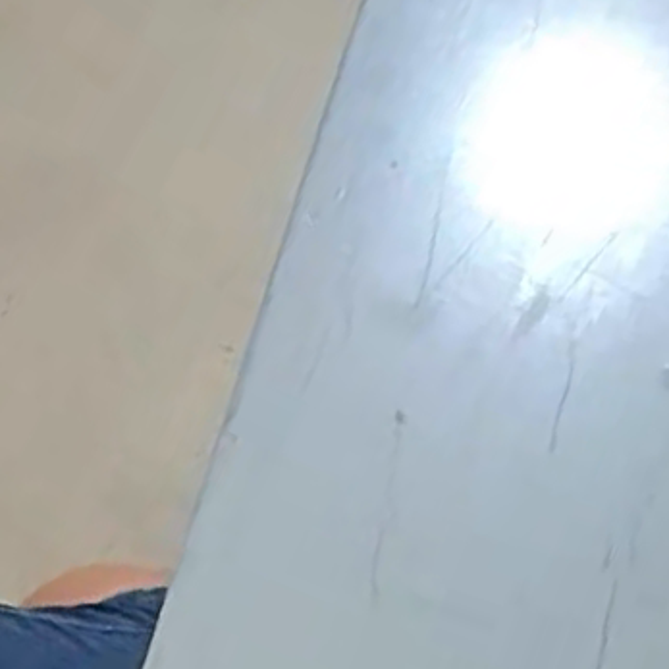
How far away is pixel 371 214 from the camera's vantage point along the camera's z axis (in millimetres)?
293

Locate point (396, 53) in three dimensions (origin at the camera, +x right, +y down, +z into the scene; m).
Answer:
(0.018, -0.080, 0.317)

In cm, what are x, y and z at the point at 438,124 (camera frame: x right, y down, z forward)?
(2.9, -5.8, 30.7)

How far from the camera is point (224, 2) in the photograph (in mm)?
1142

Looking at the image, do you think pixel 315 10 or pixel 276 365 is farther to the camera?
pixel 315 10

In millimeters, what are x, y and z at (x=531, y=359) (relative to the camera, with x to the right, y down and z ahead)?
(49, 6, 275)

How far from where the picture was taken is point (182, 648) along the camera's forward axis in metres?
0.247

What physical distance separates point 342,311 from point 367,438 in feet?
0.114

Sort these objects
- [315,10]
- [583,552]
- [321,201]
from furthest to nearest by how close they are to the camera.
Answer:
1. [315,10]
2. [321,201]
3. [583,552]

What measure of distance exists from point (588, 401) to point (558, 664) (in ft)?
0.207

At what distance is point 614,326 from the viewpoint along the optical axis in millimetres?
279

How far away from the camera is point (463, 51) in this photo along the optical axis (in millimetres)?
325

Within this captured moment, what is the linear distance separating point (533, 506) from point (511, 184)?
0.091 metres

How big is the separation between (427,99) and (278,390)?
98mm

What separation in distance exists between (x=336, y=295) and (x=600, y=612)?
100 millimetres

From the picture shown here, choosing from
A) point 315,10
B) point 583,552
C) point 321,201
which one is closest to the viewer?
point 583,552

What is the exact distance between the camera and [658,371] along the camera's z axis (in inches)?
10.78

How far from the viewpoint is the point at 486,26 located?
330 millimetres

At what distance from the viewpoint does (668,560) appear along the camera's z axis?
25.6 cm

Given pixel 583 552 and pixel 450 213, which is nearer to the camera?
pixel 583 552

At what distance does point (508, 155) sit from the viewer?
0.306m

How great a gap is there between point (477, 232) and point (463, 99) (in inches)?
1.74

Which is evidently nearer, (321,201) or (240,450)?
(240,450)
